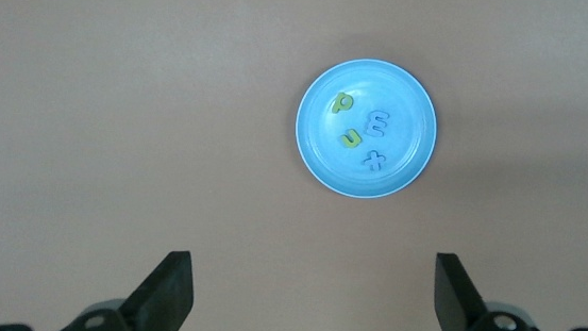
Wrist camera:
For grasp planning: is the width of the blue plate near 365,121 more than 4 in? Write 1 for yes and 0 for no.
1
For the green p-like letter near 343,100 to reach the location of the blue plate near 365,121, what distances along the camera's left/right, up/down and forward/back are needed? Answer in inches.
Right 1.2 in, down 1.2 in, forward 0.1 in.
